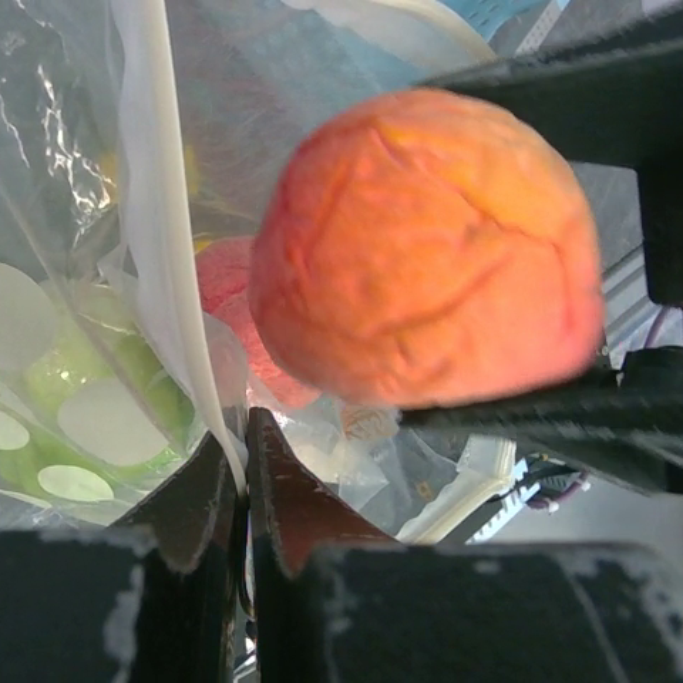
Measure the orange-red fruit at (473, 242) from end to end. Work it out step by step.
True span ≈ 6.5 cm
Opposite edges: (252, 263), (595, 232)
Apparent span = √((595 - 252)² + (263 - 232)²) = 344 px
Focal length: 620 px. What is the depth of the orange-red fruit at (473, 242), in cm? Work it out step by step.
Distance = focal length · true span / apparent span = 620 · 6.5 / 344 = 11.7 cm
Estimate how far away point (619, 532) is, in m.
0.60
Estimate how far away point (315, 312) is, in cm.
11.8
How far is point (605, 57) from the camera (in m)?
0.11
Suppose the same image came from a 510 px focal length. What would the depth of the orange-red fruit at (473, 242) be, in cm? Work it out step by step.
Distance = focal length · true span / apparent span = 510 · 6.5 / 344 = 9.6 cm
